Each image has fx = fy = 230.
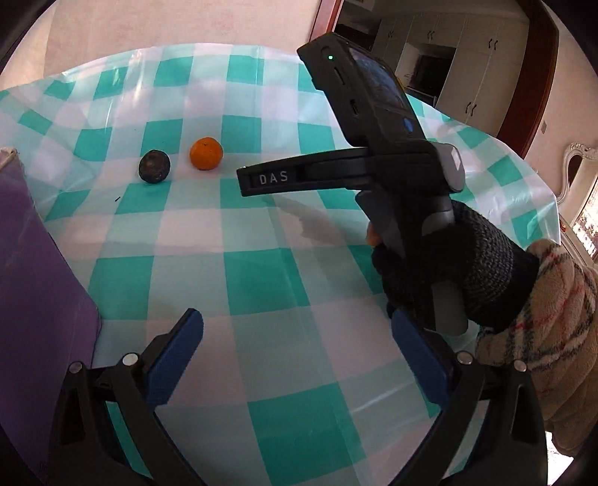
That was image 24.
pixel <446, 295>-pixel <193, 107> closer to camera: Pixel <446, 295>
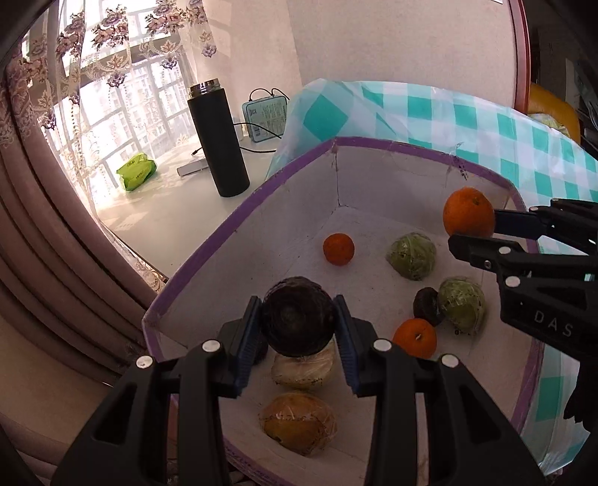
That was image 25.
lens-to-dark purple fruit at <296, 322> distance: 104 millimetres
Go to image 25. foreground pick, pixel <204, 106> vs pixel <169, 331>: Pixel <169, 331>
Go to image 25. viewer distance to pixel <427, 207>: 277 millimetres
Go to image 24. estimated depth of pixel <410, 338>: 87 millimetres
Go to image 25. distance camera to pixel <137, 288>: 550 millimetres
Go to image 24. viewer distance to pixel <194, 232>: 185 millimetres
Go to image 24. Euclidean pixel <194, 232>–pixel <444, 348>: 193 millimetres
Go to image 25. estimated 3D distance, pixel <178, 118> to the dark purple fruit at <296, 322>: 1225 millimetres
